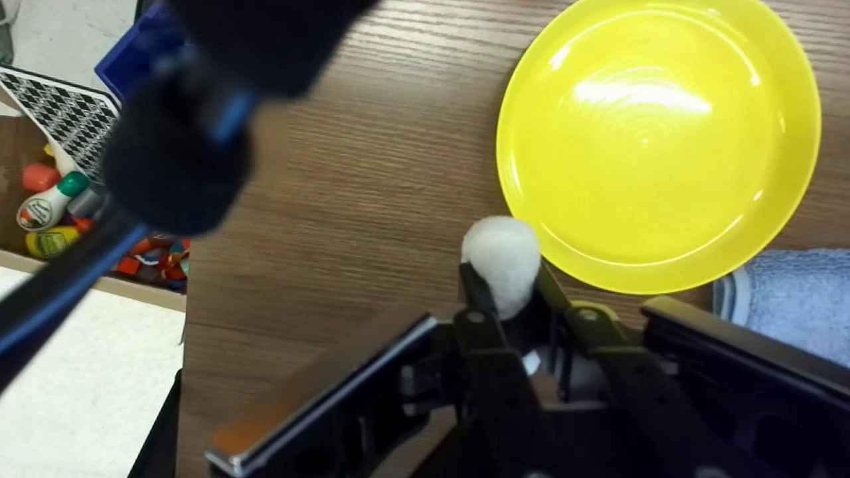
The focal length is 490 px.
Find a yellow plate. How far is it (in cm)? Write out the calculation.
Position in the image: (644, 153)
Opposite edges: (495, 147), (819, 147)
Apparent size = 819 - 495 = 324 px
True size ≈ 18.6 cm
Depth = focal length × true size / apparent size = 490 × 18.6 / 324 = 28.1 cm
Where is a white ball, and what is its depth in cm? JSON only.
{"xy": [502, 259], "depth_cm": 15.5}
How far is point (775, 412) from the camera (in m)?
0.10
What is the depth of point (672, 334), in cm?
11.9
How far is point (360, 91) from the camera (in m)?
0.30
